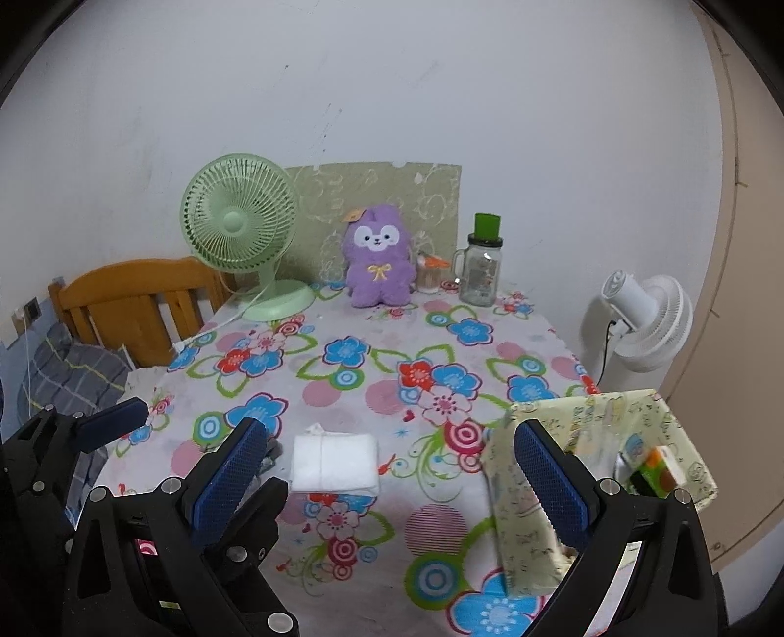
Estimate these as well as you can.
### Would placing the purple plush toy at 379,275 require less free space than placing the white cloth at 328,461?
no

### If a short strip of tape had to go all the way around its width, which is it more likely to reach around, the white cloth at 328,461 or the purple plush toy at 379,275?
the white cloth

